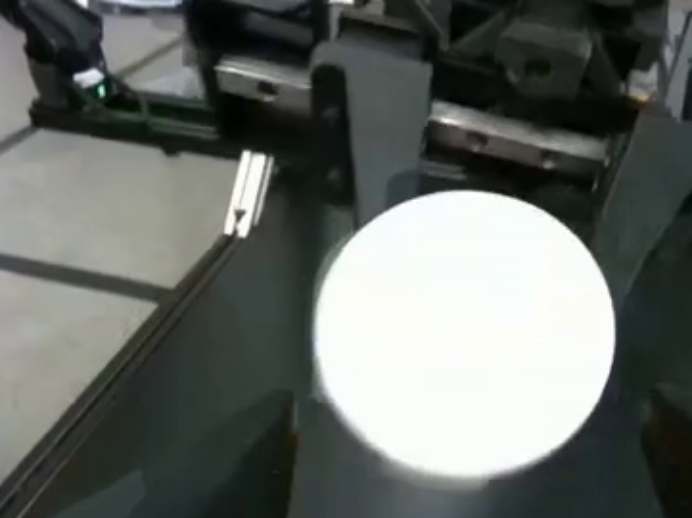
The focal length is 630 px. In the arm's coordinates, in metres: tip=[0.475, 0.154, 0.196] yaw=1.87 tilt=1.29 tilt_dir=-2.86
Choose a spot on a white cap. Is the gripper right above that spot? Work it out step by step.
White cap: pixel (462, 334)
Where the gripper would land: (483, 422)
Gap right in the image ≈ -0.005 m
Gap up in the image ≈ -0.007 m (measured parallel to the ground, though from here the point appears above the landing spot)
Image right, in the arm's axes = (cos(yaw), sin(yaw)) = (cos(1.87), sin(1.87)) = (-0.295, 0.956)
Image up, in the arm's axes = (-sin(yaw), cos(yaw)) = (-0.956, -0.295)
Move = gap right × image right + gap up × image up = -0.005 × (-0.295, 0.956) + (-0.007) × (-0.956, -0.295) = (0.008, -0.003) m
Target = tip + move = (0.475, 0.154) + (0.008, -0.003) = (0.483, 0.151) m
Distance to move = √(0.008² + (-0.003)²) = 0.009 m
Lined up (within 0.02 m)? 0.009 < 0.02, so yes
